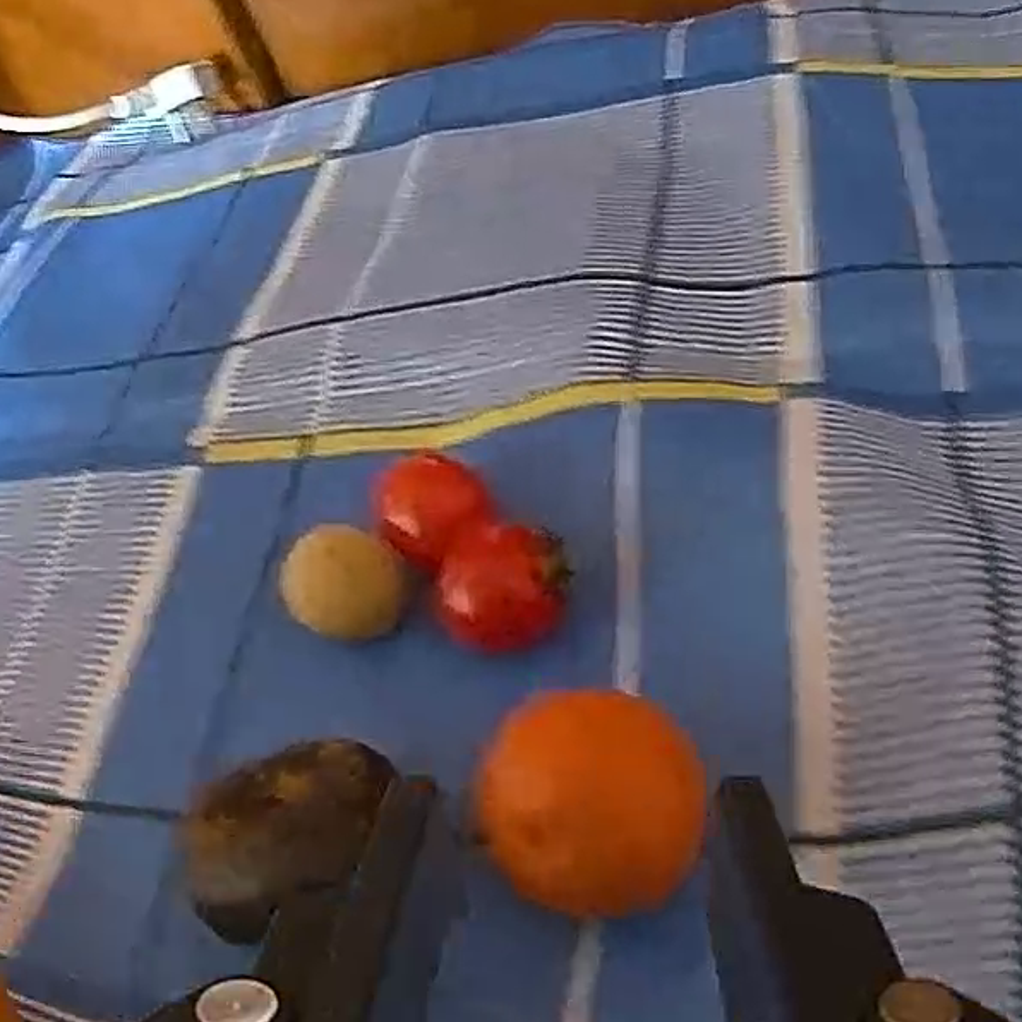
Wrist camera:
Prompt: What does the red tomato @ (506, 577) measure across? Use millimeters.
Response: The red tomato @ (506, 577): about 27 mm.

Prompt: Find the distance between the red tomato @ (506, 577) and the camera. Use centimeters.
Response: I'd estimate 21.4 cm.

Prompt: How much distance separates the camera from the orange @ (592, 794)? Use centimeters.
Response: 16.3 cm.

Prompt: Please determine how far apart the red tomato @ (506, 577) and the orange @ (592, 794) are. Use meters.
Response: Just about 0.062 m.

